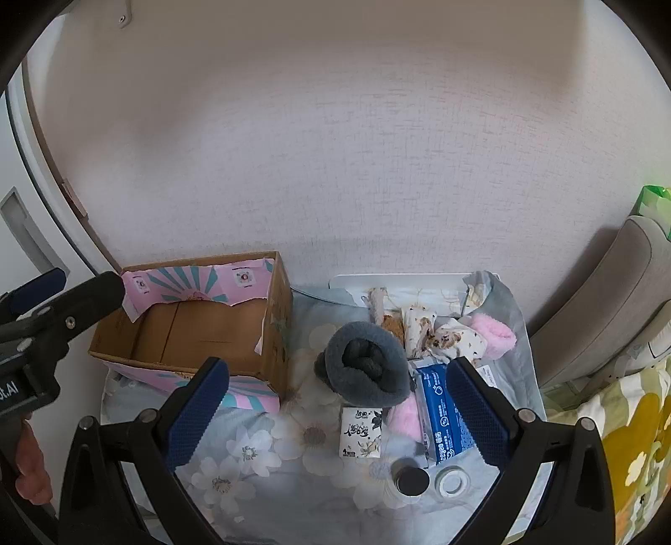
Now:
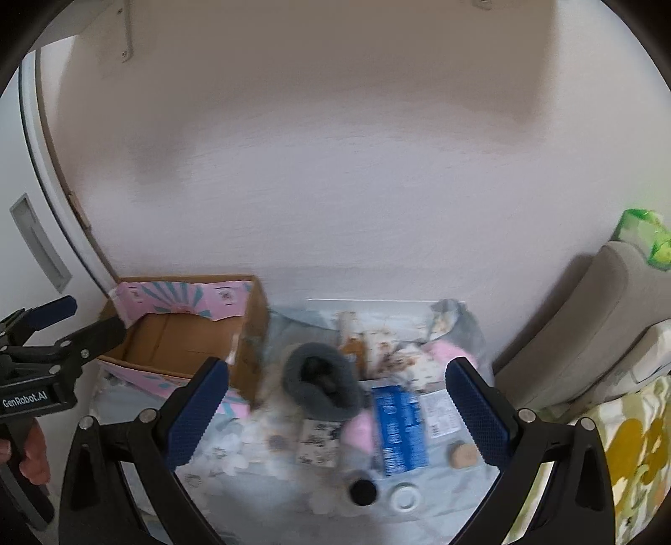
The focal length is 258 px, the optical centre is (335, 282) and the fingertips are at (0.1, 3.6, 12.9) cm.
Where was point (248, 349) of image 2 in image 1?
[277, 334]
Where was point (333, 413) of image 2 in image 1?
[379, 399]
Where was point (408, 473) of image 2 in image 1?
[456, 457]
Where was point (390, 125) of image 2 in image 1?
[431, 85]
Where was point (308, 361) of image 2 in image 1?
[352, 344]
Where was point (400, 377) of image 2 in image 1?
[446, 355]
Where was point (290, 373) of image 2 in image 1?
[333, 359]
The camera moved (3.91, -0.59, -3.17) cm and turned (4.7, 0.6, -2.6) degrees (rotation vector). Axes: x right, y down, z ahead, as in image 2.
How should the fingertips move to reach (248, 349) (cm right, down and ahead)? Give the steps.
Same point in image 1: (277, 334)
Lens distortion: too large to triangulate
Depth by eye ~ 31.5 cm
Right of the camera ~ -11.3 cm
Down from the camera ~ 8.6 cm
From the fingertips = (right, down, depth) - fingertips = (-11.3, 8.6, 31.5) - (0.1, 3.6, 12.9) = (-11.4, 5.0, 18.6) cm
If I closed now, would that point be between the fingertips? no
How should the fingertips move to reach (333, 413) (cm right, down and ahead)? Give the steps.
Same point in image 1: (379, 399)
Lens distortion: too large to triangulate
Depth by eye ~ 25.8 cm
Right of the camera ~ -0.2 cm
Down from the camera ~ 14.4 cm
From the fingertips = (right, down, depth) - fingertips = (-0.2, 14.4, 25.8) - (0.1, 3.6, 12.9) = (-0.3, 10.8, 12.9) cm
If I closed now, would that point be between the fingertips? no
